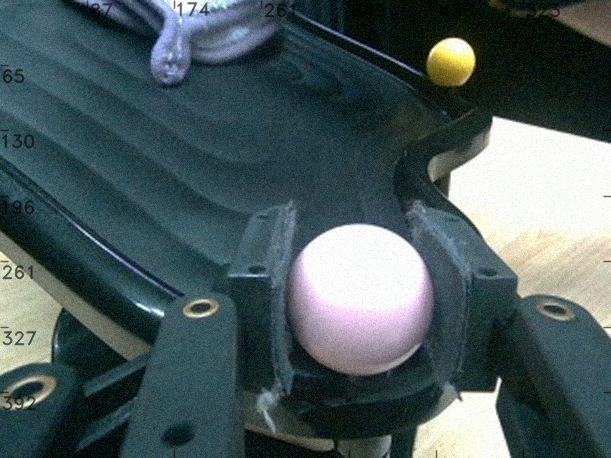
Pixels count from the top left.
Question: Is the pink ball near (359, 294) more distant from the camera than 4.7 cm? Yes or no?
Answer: yes

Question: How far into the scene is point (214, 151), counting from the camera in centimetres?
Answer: About 18.3 cm.

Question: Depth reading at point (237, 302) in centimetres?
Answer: 7.7 cm.

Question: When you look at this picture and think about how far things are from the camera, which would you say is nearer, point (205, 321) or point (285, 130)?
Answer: point (205, 321)

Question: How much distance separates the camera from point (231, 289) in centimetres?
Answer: Point (231, 289) sits about 7.7 cm away.

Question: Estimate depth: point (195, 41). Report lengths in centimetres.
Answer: I'd estimate 23.2 cm.

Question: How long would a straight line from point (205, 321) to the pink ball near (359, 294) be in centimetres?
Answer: Close to 3.1 cm.

